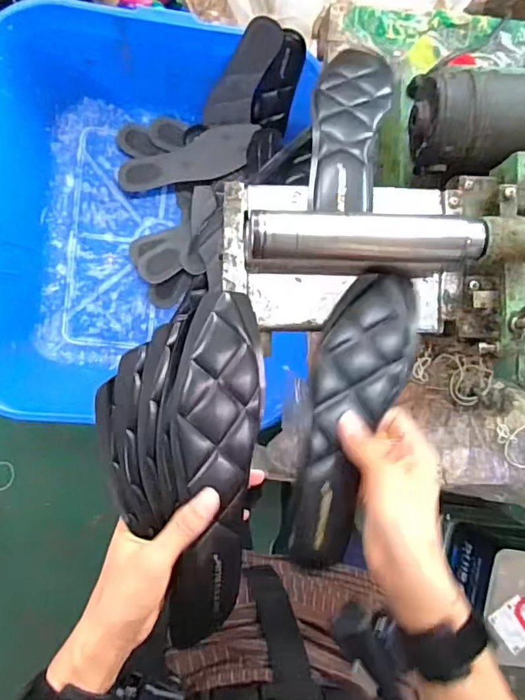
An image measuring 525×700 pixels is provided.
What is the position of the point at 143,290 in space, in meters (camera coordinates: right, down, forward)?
(-0.207, -0.104, 0.901)

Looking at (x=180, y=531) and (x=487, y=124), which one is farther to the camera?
(x=487, y=124)

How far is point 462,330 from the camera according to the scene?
1.444 feet

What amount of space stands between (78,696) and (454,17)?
32.07 inches

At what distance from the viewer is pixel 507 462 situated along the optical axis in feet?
2.225

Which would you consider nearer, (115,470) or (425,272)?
(115,470)

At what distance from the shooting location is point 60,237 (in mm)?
880

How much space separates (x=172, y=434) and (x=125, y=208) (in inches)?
26.43

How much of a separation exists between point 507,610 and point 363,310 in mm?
937

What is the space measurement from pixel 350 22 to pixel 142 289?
1.666ft

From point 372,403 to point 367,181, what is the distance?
0.619 ft

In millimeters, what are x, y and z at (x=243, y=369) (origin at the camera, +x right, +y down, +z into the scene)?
(-13, 14, 372)

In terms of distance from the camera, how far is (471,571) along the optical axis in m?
1.110

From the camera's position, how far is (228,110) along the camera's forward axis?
844 mm

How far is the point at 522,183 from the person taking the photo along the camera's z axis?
0.419m

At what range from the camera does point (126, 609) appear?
1.063 feet

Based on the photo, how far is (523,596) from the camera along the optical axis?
1062mm

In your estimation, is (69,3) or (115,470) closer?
(115,470)

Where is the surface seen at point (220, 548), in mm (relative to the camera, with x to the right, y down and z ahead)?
(-29, 140, 365)

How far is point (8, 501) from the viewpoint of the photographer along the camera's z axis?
1310 millimetres

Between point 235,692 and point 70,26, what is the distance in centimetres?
86.5

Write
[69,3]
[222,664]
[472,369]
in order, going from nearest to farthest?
1. [222,664]
2. [472,369]
3. [69,3]

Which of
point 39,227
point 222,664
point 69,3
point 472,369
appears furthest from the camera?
point 39,227
